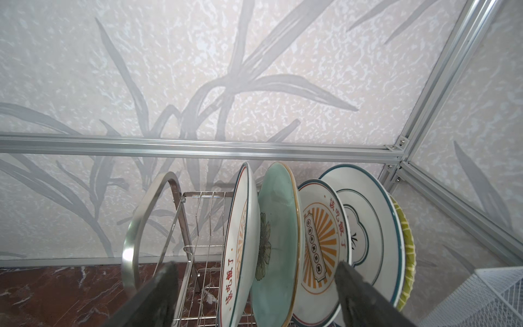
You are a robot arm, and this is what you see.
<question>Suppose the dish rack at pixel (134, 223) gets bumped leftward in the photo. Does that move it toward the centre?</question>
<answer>no</answer>
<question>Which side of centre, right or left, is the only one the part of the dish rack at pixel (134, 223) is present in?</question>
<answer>left</answer>
